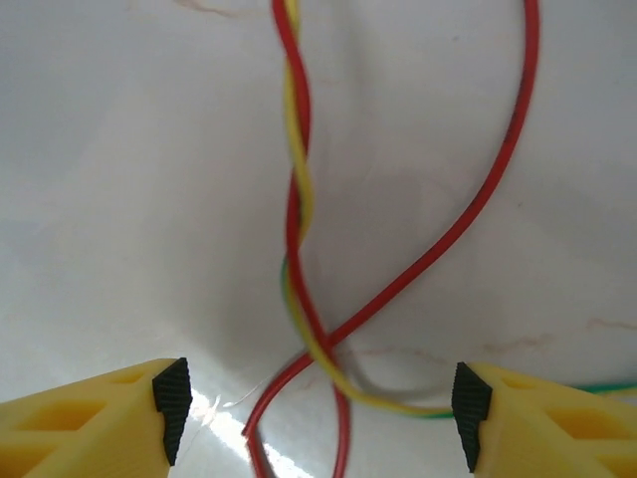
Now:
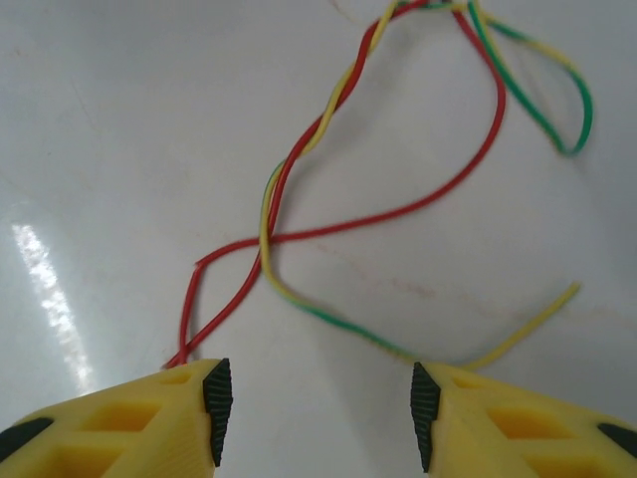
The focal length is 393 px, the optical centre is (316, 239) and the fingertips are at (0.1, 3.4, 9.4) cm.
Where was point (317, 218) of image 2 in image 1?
[356, 295]
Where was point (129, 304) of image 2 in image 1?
out of view
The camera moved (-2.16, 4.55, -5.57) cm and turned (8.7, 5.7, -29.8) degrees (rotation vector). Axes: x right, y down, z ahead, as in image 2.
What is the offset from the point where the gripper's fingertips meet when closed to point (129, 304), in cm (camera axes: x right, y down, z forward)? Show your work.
Same point in image 1: out of view, so can't triangulate
Depth ≈ 15.8 cm
Right of the camera = (x - centre x) × depth / focal length = (129 - 316) × 15.8 / 393 = -7.5 cm
Down from the camera = (y - centre y) × depth / focal length = (304 - 239) × 15.8 / 393 = 2.6 cm
From the fingertips = (right, down, depth) - fingertips = (-7.5, 2.6, 15.8) - (0.1, 3.4, 9.4) = (-7.6, -0.8, 6.4) cm
Between the fingers? no
